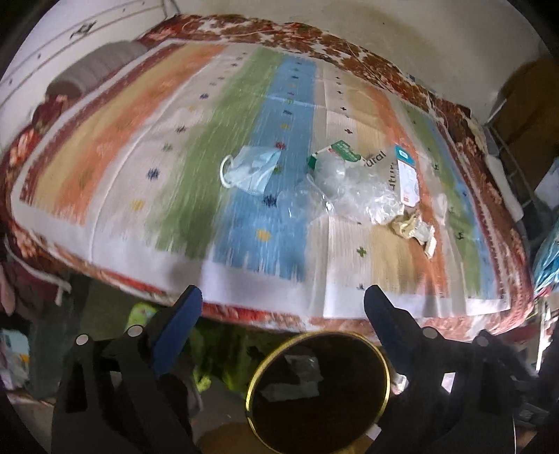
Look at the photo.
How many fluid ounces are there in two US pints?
Two US pints hold 32 US fluid ounces.

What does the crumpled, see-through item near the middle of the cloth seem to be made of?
It seems to be made of thin, clear plastic.

The striped mat at (122, 167) vs the surface at (198, 120): is the first one farther from the camera?
No

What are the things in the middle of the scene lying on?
They are lying on a colorful striped cloth with a patterned border.

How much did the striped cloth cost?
The photo can't tell me that.

